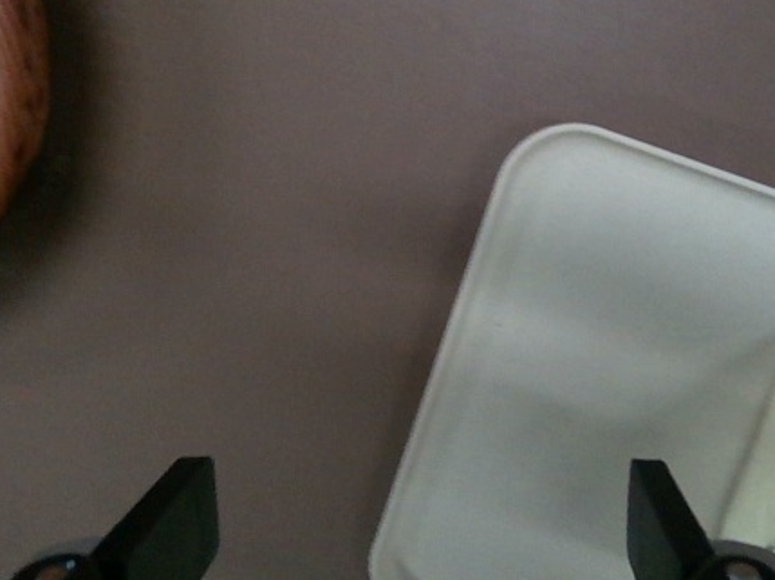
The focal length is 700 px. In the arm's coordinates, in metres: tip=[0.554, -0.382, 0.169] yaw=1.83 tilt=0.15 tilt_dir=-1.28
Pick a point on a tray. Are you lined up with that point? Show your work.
Tray: pixel (642, 284)
Going straight down, the gripper lands at: (505, 298)
Offset right in the picture ≈ 0.061 m
Offset up in the picture ≈ 0.009 m
Picture right, in the arm's axes = (cos(yaw), sin(yaw)) = (cos(1.83), sin(1.83)) = (-0.256, 0.967)
Picture up, in the arm's axes = (-sin(yaw), cos(yaw)) = (-0.967, -0.256)
Move = offset right * picture right + offset up * picture up = 0.061 * (-0.256, 0.967) + 0.009 * (-0.967, -0.256) = (-0.024, 0.057) m
Goal = tip + move = (0.554, -0.382) + (-0.024, 0.057) = (0.530, -0.325) m
Distance to move = sqrt((-0.024)^2 + 0.057^2) = 0.062 m
Lined up (within 0.02 m)? 0.062 >= 0.02, so no
